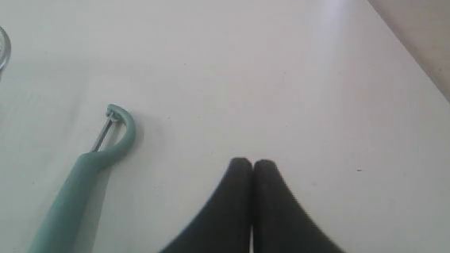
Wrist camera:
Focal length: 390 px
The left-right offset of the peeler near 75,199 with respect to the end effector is 118 millimeters to the left.
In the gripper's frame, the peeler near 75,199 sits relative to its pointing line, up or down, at 95 millimeters down.
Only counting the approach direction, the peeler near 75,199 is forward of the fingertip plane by 123 millimeters.
